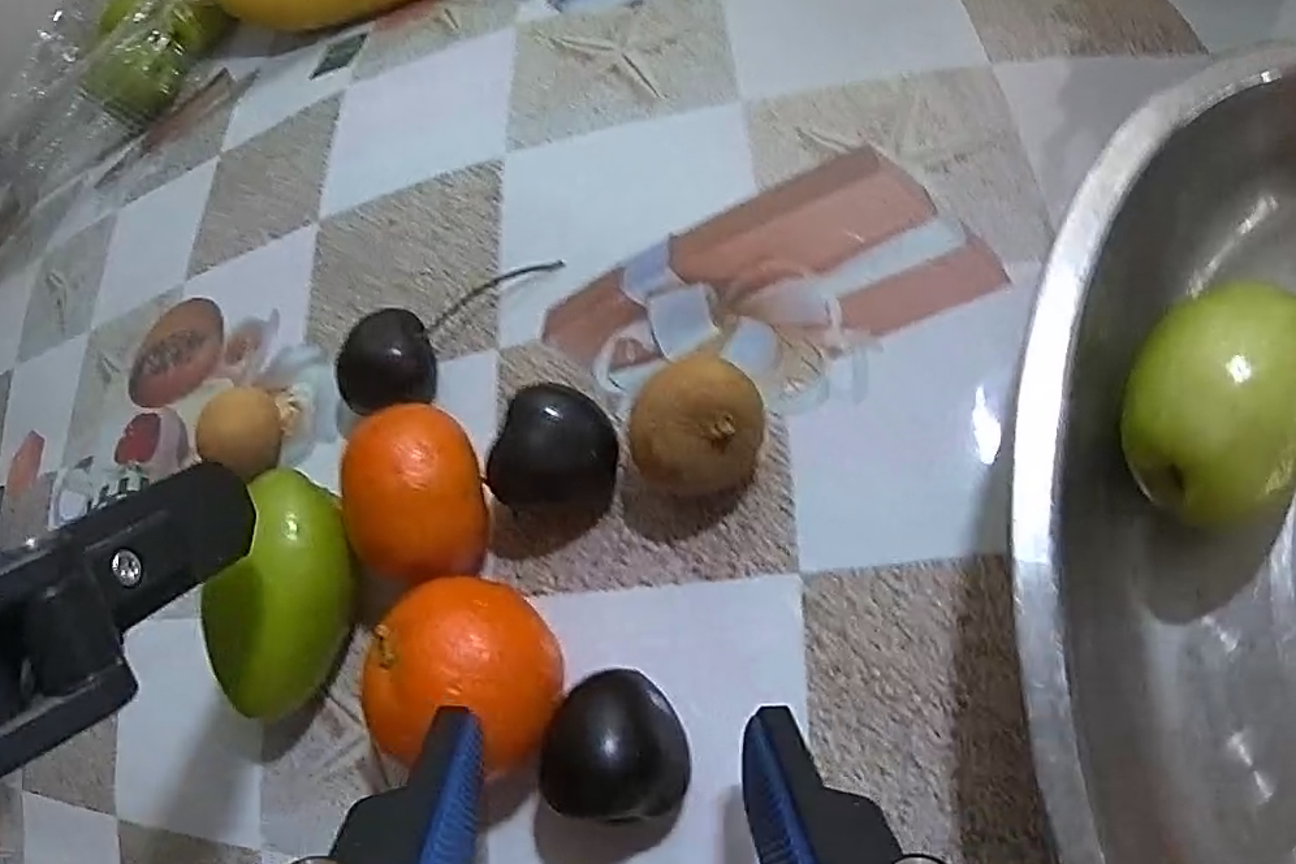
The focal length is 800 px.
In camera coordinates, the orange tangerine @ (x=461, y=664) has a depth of 135 mm.
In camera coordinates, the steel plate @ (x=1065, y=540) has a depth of 107 mm.
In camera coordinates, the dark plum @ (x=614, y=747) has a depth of 130 mm.
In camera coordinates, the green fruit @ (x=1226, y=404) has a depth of 97 mm.
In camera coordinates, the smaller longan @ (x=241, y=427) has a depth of 196 mm.
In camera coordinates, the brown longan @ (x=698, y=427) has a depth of 143 mm.
